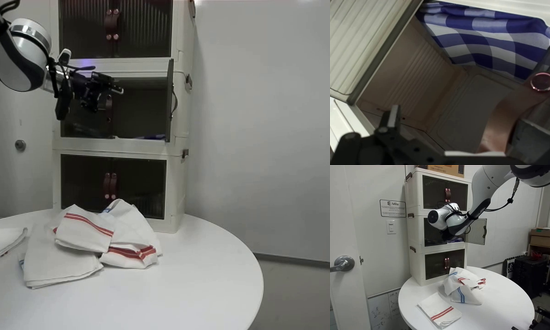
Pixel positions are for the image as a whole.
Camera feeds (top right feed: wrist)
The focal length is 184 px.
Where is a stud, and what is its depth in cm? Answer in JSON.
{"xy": [542, 82], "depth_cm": 13.9}
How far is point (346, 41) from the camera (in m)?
0.251
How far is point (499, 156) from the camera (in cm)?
9.8
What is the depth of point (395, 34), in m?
0.273
